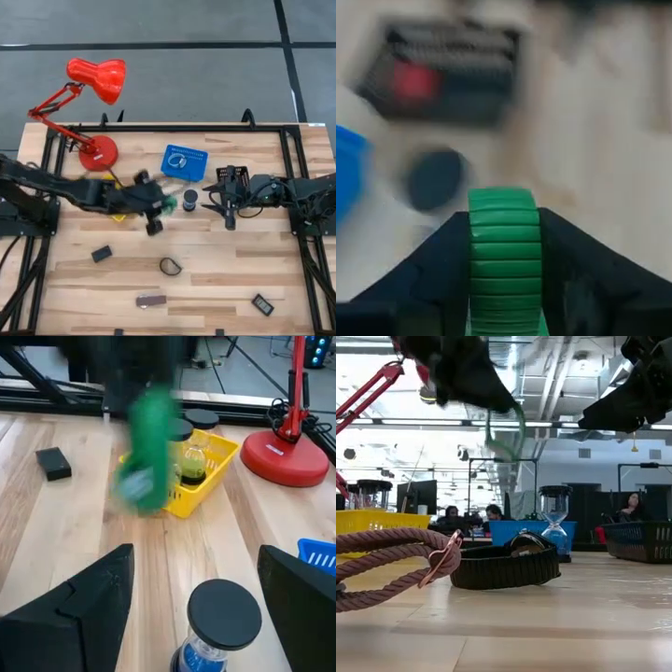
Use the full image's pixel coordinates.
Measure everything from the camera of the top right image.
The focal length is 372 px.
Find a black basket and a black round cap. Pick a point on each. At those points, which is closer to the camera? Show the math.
Black basket: pixel (442, 70), depth ≈ 40.8 cm
Black round cap: pixel (435, 177), depth ≈ 21.8 cm
Comparison: 21.8 < 40.8
Closer: black round cap
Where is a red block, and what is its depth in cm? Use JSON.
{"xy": [411, 82], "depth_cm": 38.8}
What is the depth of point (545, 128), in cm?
36.1
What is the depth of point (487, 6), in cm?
48.4
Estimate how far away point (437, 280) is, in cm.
6.5
